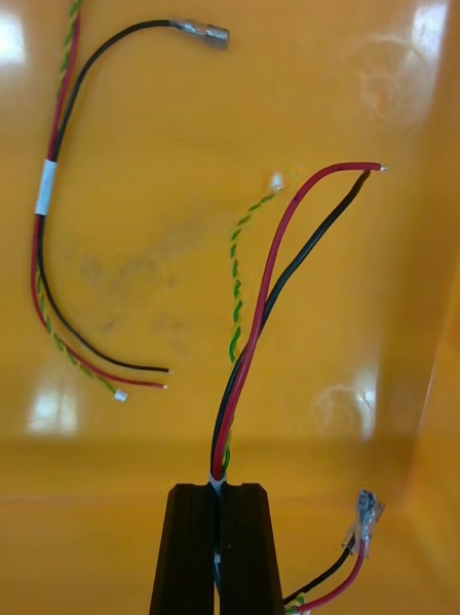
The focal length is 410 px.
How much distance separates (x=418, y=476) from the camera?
0.226 m

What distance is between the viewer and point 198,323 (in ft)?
0.639

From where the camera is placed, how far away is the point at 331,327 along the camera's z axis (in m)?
0.198

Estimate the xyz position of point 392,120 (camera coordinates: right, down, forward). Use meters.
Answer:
(0.066, -0.076, 0.163)

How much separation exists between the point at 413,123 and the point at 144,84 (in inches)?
4.30

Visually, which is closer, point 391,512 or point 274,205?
point 274,205

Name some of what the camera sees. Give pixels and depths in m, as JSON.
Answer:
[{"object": "bin floor", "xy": [342, 95], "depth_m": 0.159}]

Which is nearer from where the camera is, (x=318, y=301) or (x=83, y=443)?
(x=318, y=301)

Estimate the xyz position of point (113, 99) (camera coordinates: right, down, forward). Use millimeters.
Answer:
(-46, -82, 156)

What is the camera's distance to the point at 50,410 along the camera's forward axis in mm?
210

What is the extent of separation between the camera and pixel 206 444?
22.3cm

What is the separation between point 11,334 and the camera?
0.192 meters

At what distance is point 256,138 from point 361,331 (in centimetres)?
10.3

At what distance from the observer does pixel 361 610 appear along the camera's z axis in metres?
0.190

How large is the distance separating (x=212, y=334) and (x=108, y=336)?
1.98 inches

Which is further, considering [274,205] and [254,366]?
[254,366]

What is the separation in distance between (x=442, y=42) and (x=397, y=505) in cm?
23.1

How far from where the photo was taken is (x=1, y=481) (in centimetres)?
22.7
